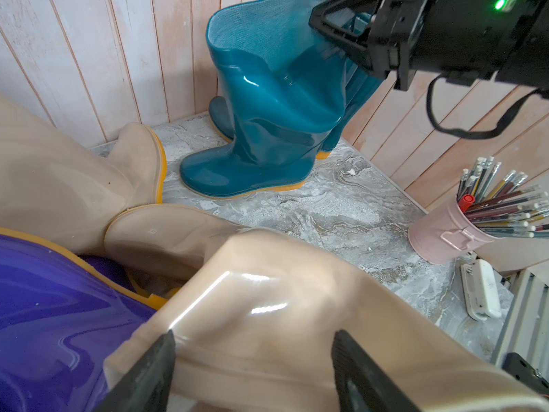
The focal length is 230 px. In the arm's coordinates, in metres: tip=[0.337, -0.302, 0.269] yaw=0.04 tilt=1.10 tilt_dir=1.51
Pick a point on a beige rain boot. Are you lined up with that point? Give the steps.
Beige rain boot: pixel (15, 176)
Where the gripper would land if lowered vertically: (218, 371)
Offset right in the picture: about -0.191 m
Offset up in the picture: about 0.122 m
Picture right, in the arm's axes = (cos(yaw), sin(yaw)) = (cos(0.04), sin(0.04)) = (0.999, 0.040)
Picture up, in the arm's axes = (-sin(yaw), cos(yaw)) = (-0.040, 0.999)
Move = offset right * picture right + offset up * picture up = -0.191 * (0.999, 0.040) + 0.122 * (-0.040, 0.999) = (-0.196, 0.114) m
New position = tip + move = (0.337, -0.302) + (-0.196, 0.114) = (0.141, -0.188) m
Length of the move = sqrt((-0.196)^2 + 0.114^2) = 0.227 m
Lined up (within 0.02 m)? 0.227 >= 0.02, so no
